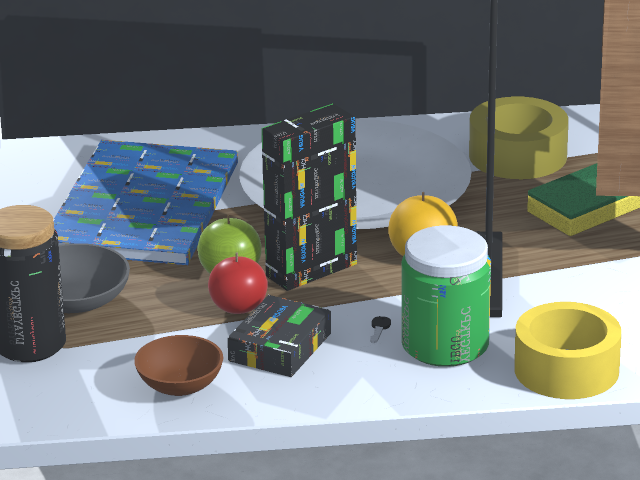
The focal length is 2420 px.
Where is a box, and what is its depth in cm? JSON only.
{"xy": [279, 335], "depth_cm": 240.1}
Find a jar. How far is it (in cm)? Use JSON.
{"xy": [30, 285], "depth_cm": 236.9}
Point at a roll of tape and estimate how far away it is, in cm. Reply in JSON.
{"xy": [567, 350], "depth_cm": 233.5}
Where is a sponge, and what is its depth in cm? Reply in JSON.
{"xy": [577, 202], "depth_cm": 262.9}
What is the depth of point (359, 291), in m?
2.53
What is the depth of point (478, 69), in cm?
314.5
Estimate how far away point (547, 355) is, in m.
2.33
